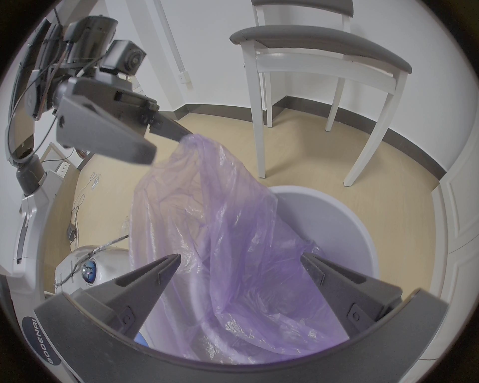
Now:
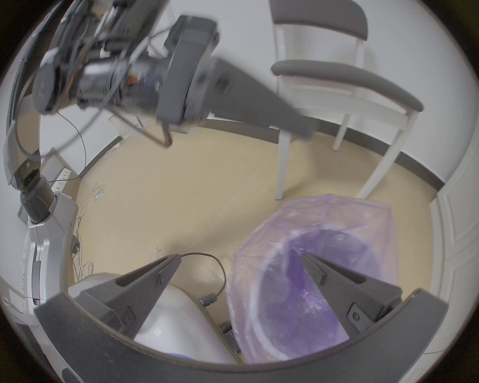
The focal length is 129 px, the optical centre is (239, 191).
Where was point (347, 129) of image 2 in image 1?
[339, 109]
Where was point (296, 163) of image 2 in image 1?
[284, 143]
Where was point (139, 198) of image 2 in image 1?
[130, 183]
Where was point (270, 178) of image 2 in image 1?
[255, 157]
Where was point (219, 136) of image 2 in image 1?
[209, 121]
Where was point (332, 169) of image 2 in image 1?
[323, 148]
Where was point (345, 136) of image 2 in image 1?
[337, 116]
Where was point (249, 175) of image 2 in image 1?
[235, 155]
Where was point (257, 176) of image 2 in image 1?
[242, 155]
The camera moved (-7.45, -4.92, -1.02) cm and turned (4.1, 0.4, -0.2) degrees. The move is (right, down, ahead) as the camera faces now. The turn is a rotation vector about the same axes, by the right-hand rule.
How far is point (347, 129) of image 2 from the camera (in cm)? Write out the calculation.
Same point in image 1: (339, 109)
Lens distortion: too large to triangulate
Depth by eye ≈ 61.1 cm
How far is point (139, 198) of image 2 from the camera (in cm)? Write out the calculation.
Same point in image 1: (130, 183)
Lens distortion: too large to triangulate
Depth by eye ≈ 66.2 cm
